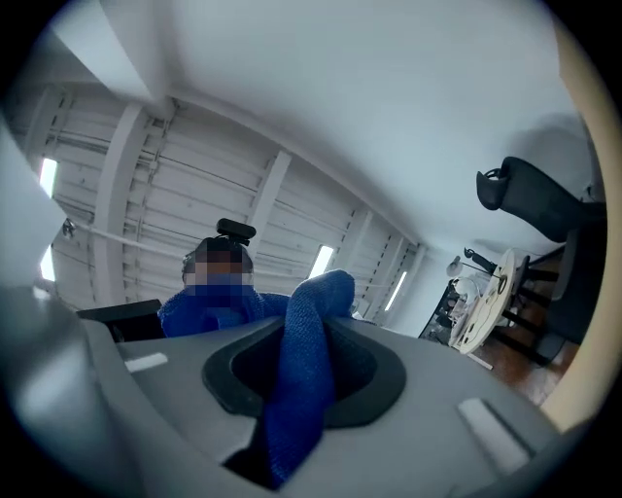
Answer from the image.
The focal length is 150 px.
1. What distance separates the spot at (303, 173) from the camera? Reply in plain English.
The camera is 6.0 feet from the spot at (303, 173).
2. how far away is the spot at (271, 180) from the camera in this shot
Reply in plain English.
Maybe 4.6 feet.
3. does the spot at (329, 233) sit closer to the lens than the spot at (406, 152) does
no
